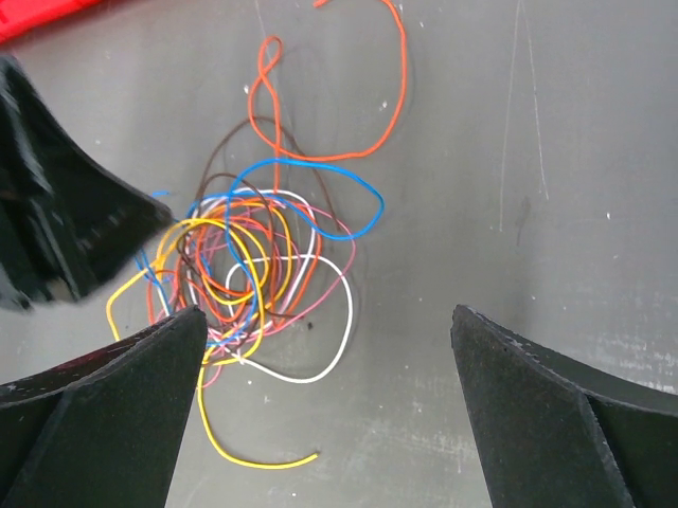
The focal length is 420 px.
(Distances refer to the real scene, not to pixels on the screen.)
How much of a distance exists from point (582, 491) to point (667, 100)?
203 mm

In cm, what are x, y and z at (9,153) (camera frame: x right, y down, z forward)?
(-12.5, -3.9, 15.5)

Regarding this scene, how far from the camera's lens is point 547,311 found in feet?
0.672

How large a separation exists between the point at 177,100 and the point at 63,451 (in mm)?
328

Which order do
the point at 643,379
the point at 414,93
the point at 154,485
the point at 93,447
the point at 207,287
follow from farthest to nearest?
the point at 207,287 → the point at 414,93 → the point at 643,379 → the point at 154,485 → the point at 93,447

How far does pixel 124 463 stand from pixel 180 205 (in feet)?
0.852

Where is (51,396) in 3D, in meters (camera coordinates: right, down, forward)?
(-0.049, 0.024, 0.070)

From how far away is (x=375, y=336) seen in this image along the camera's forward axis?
242mm

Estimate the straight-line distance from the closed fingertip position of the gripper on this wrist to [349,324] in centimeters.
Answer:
10.0

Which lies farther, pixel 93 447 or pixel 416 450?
pixel 416 450

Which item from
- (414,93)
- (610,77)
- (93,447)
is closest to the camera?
(93,447)

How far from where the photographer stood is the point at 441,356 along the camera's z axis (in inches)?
8.83

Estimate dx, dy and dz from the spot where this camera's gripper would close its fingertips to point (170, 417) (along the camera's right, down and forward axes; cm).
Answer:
(-4.3, 2.5, -3.4)

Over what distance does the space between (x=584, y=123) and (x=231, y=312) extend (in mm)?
238

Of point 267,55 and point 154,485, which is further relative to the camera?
point 267,55

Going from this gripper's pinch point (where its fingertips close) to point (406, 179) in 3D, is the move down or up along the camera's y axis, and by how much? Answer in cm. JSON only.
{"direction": "up", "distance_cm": 6.6}

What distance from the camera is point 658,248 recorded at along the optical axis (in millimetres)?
188

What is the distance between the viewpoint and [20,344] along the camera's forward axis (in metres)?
0.391

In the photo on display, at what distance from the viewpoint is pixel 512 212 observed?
0.715 feet

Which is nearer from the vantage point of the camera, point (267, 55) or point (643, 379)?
point (643, 379)

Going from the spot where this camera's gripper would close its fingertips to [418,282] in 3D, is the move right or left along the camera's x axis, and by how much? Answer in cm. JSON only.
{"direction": "right", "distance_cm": 4.9}

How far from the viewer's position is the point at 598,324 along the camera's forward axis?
0.639ft

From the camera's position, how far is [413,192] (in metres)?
0.243

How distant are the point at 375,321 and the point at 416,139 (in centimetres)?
11.0

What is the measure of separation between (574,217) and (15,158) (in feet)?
0.806

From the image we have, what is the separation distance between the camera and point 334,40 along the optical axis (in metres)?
0.281

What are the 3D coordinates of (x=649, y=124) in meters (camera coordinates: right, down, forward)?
(0.149, -0.064, 0.196)
